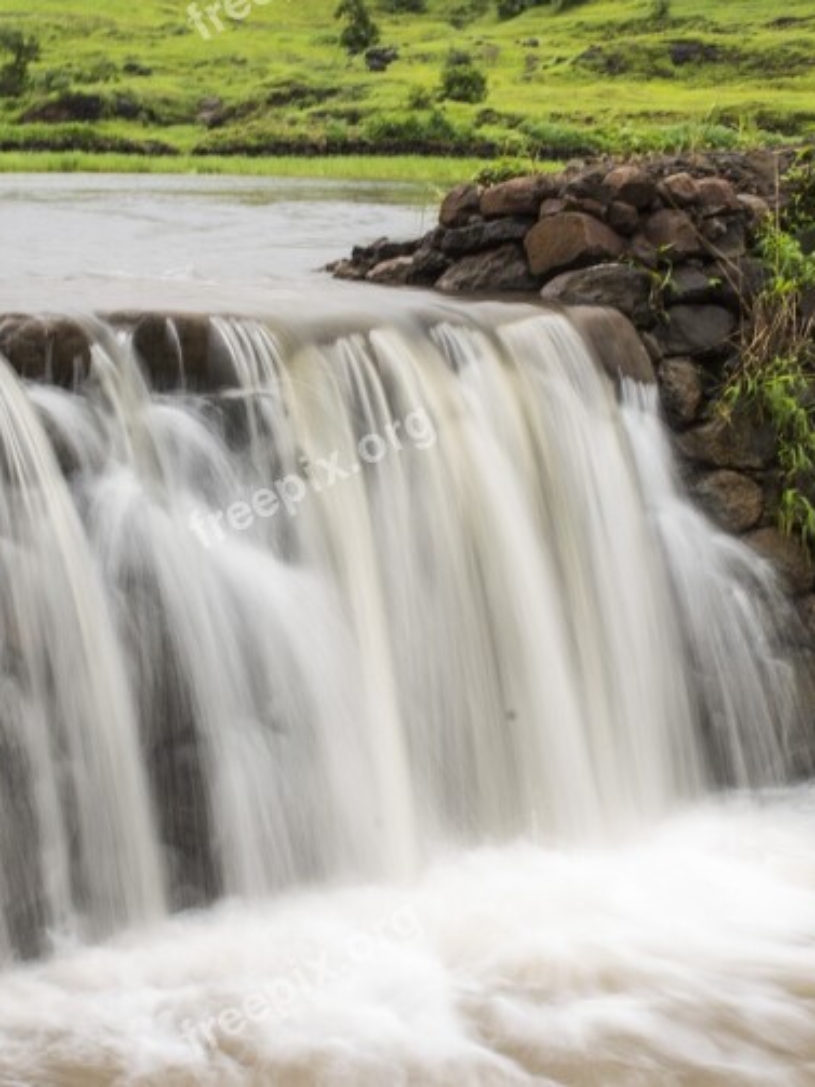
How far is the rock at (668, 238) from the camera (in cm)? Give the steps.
Edge pixels: (631, 244), (704, 244)
Actual span ~ 37.9 cm
Span in the image = 704 - 631 = 73 px
Focal length ~ 1720 px
Distance from the camera = focal length * actual span / span in the image = 1720 * 37.9 / 73 = 893.0 cm
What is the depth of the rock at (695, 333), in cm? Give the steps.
Edge pixels: (654, 330), (736, 330)
Actual span ~ 42.1 cm
Span in the image = 736 - 654 = 82 px
Distance from the camera = focal length * actual span / span in the image = 1720 * 42.1 / 82 = 883.1 cm
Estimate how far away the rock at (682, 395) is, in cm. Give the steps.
Edge pixels: (682, 357), (682, 425)
Actual span ~ 34.1 cm
Span in the image = 425 - 357 = 68 px
Distance from the camera = focal length * actual span / span in the image = 1720 * 34.1 / 68 = 862.5 cm
